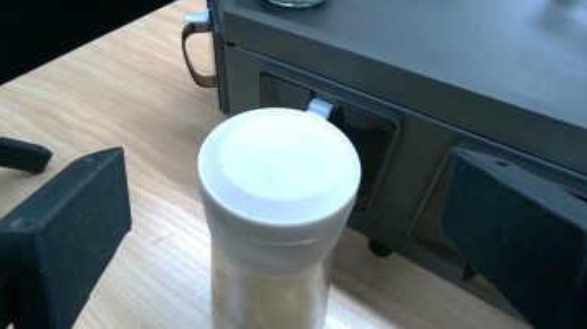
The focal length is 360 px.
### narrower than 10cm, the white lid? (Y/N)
Y.

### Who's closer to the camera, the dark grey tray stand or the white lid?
The white lid.

